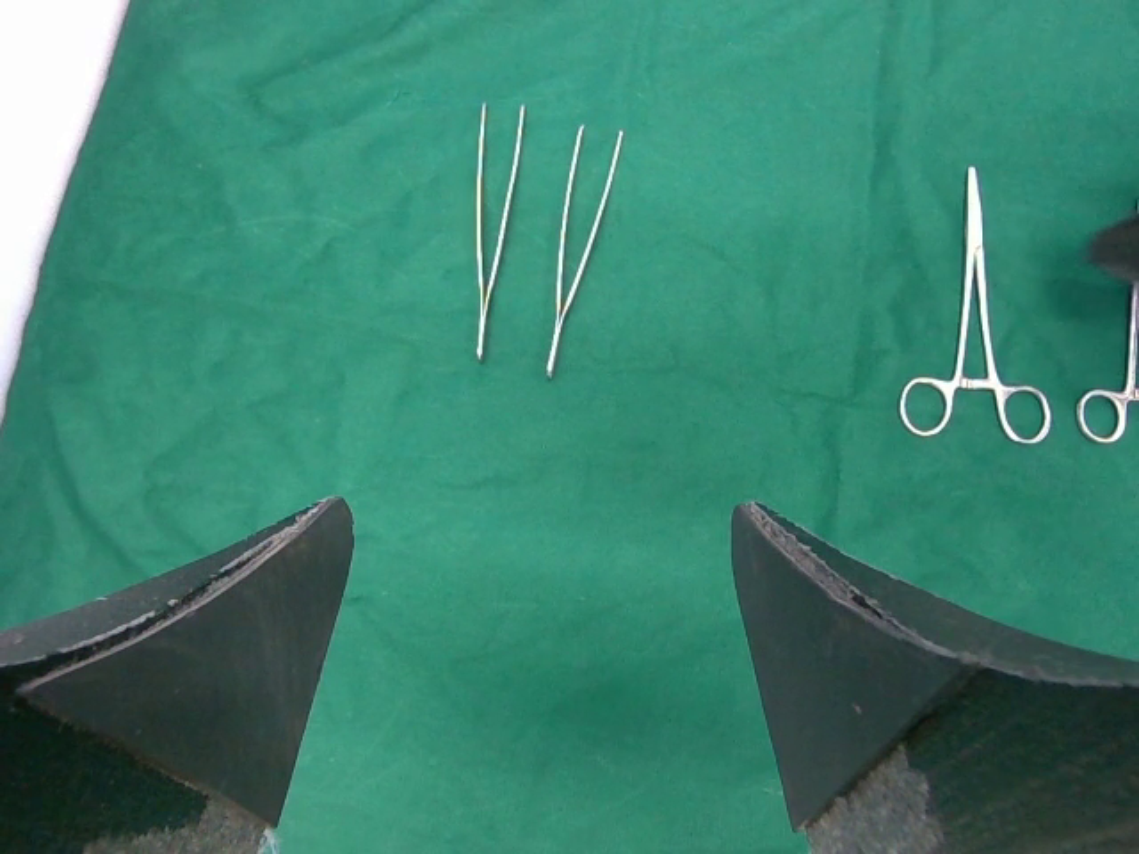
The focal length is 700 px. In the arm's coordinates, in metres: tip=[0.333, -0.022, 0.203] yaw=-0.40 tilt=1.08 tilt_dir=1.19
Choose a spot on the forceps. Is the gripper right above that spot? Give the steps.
Forceps: pixel (969, 322)
Where the gripper would land: (572, 546)
Offset right in the image ≈ 0.193 m
Offset up in the image ≈ 0.110 m
Image right, in the arm's axes = (cos(yaw), sin(yaw)) = (cos(-0.40), sin(-0.40)) = (0.921, -0.389)
Image up, in the arm's axes = (-sin(yaw), cos(yaw)) = (0.389, 0.921)
Move = offset right × image right + offset up × image up = 0.193 × (0.921, -0.389) + 0.110 × (0.389, 0.921) = (0.221, 0.026) m
Target = tip + move = (0.333, -0.022) + (0.221, 0.026) = (0.554, 0.004) m
Length of the move = √(0.221² + 0.026²) = 0.223 m
Lined up (within 0.02 m)? 0.223 ≥ 0.02, so no
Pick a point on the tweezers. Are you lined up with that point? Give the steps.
Tweezers: pixel (500, 228)
Where the gripper would land: (572, 546)
Offset right in the image ≈ -0.038 m
Offset up in the image ≈ 0.160 m
Image right, in the arm's axes = (cos(yaw), sin(yaw)) = (cos(-0.40), sin(-0.40)) = (0.921, -0.389)
Image up, in the arm's axes = (-sin(yaw), cos(yaw)) = (0.389, 0.921)
Move = offset right × image right + offset up × image up = -0.038 × (0.921, -0.389) + 0.160 × (0.389, 0.921) = (0.027, 0.162) m
Target = tip + move = (0.333, -0.022) + (0.027, 0.162) = (0.360, 0.140) m
Length of the move = √(0.027² + 0.162²) = 0.164 m
Lined up (within 0.02 m)? 0.164 ≥ 0.02, so no
